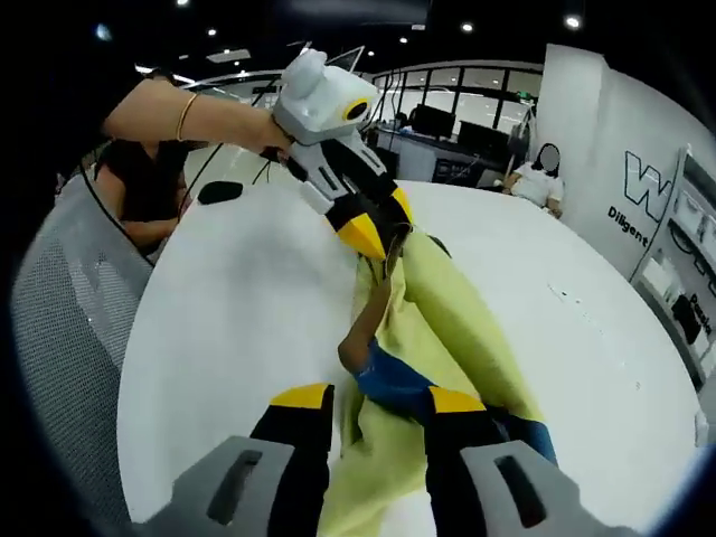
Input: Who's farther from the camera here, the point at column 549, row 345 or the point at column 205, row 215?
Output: the point at column 205, row 215
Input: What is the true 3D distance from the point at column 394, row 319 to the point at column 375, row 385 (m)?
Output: 0.055m
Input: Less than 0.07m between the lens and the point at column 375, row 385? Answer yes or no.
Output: no
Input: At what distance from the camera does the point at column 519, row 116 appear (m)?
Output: 2.124m
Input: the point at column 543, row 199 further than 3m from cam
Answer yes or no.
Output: no
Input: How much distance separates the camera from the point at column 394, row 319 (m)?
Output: 0.163m
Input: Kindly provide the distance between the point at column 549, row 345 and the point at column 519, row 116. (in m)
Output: 3.465m
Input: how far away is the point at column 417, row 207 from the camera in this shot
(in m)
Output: 0.448m
